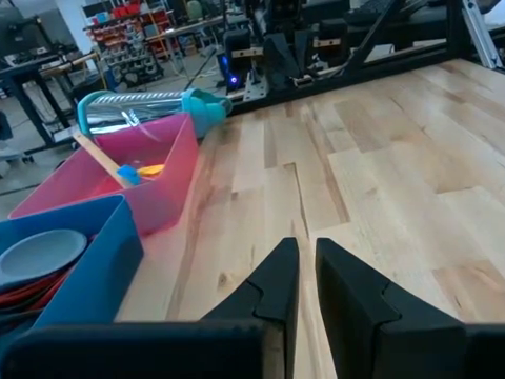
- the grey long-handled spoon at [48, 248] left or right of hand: Left
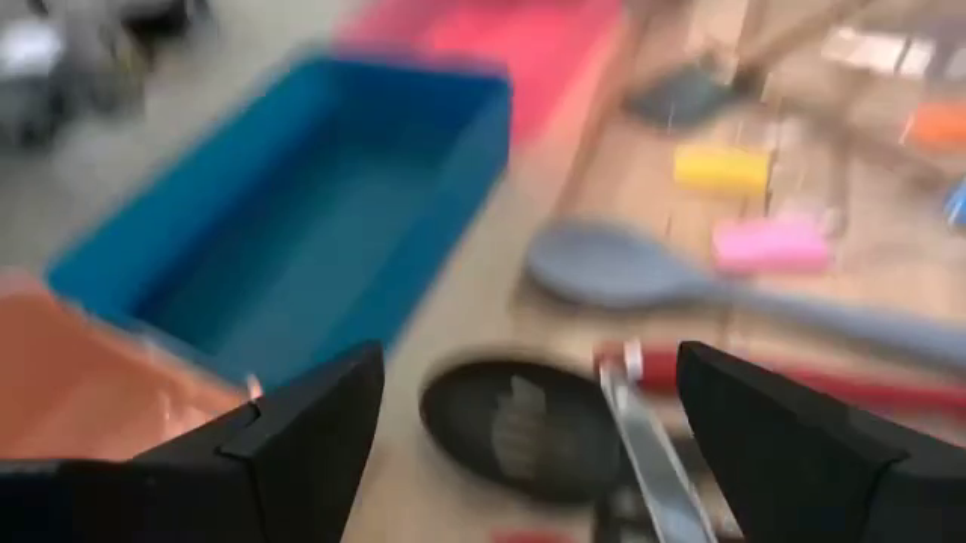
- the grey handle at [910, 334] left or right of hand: Right
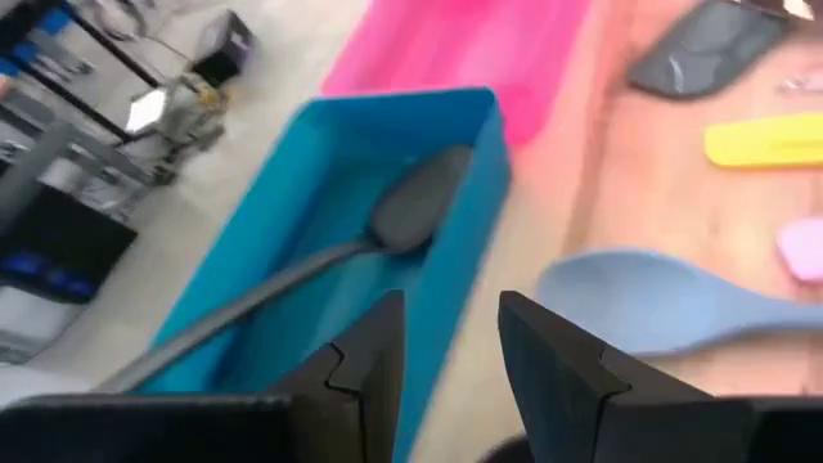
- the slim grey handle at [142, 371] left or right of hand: Left
